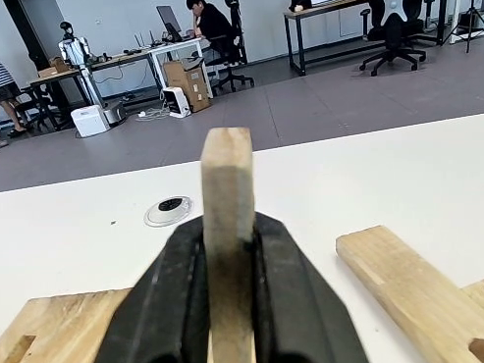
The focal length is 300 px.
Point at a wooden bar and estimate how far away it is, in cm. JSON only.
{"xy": [228, 193], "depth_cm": 7.0}
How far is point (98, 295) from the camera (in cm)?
20.5
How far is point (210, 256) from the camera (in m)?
0.074
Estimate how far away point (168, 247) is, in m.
0.074
